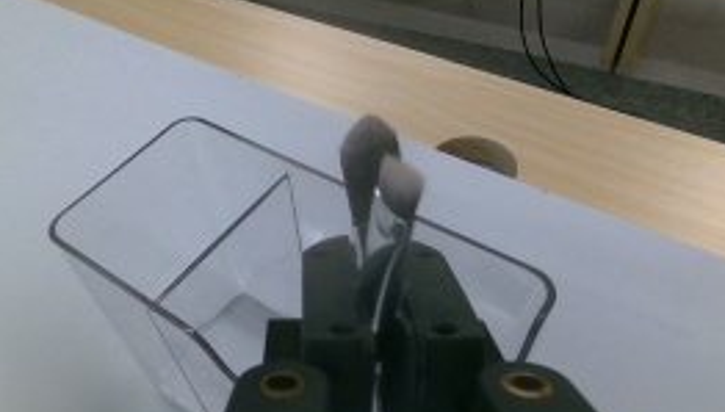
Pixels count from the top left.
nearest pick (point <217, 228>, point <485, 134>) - point <217, 228>
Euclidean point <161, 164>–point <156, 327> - 58 mm
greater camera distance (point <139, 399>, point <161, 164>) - point <139, 399>
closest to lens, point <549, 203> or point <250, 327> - point <250, 327>
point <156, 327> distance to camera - 159 mm
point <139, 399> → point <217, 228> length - 81 mm
